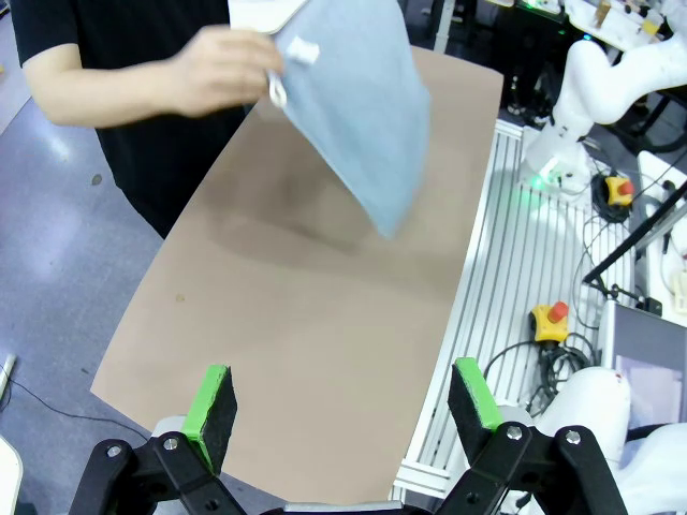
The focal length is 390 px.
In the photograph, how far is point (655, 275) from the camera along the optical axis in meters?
0.836

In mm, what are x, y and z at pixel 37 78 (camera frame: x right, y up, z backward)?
(-466, 285, -412)

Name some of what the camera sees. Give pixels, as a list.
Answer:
- towel [361,102]

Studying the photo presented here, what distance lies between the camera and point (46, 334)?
1.583 meters

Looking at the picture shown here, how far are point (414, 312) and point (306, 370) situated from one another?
0.224 metres

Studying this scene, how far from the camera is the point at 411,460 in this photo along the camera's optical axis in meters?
0.726

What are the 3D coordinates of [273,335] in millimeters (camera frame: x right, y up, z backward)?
(-125, -127, -694)

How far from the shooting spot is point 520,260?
2.989 feet

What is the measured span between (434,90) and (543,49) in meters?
1.247

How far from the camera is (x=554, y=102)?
2.006 m

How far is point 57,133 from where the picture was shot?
7.041 ft

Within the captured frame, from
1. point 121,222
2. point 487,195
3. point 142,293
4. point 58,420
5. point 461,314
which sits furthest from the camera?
point 121,222

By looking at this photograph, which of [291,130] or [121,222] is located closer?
[291,130]

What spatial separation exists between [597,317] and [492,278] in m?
0.316

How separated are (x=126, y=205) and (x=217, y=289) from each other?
1.517 meters

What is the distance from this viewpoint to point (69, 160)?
2.030 meters

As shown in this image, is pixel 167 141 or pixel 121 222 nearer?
pixel 167 141

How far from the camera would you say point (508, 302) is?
2.844 feet
